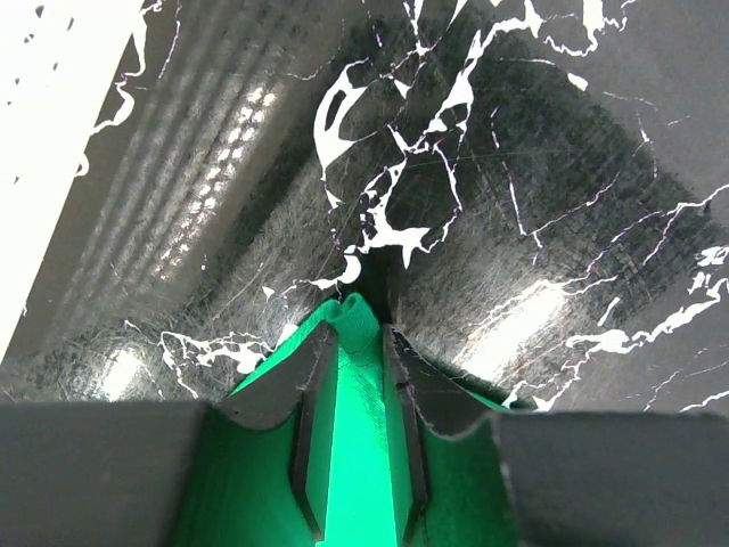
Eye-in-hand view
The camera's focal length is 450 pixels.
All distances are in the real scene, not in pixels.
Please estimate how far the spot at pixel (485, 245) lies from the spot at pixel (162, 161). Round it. 10 cm
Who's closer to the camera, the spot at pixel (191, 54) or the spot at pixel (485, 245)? the spot at pixel (191, 54)
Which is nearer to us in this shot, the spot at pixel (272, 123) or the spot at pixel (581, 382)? the spot at pixel (272, 123)
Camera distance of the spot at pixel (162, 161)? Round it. 13 cm
